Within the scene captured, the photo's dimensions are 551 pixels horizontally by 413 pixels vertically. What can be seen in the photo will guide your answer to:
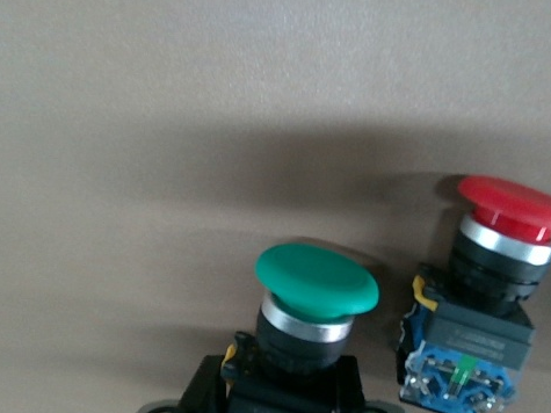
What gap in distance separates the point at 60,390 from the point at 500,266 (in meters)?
0.191

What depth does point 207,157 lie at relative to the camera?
0.557ft

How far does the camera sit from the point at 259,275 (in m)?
0.140

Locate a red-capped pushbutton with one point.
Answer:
[492,288]

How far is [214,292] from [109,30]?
4.10 inches

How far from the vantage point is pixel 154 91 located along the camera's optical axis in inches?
6.60

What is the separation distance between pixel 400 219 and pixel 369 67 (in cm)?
5.5

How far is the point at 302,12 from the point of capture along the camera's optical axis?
0.502ft

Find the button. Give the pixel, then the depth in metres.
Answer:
(306, 324), 0.131 metres

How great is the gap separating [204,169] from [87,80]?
0.176 ft

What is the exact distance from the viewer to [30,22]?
0.171 metres

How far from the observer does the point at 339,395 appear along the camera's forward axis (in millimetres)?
128

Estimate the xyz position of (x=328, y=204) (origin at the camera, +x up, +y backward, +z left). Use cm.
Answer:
(0.1, -16.5, -2.0)

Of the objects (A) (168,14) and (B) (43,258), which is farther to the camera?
(B) (43,258)

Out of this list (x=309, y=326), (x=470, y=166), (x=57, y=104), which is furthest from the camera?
(x=57, y=104)

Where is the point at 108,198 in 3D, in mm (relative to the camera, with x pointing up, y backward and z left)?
(3, -180, 65)

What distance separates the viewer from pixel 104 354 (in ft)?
0.644

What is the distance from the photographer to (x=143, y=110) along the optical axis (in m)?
0.170
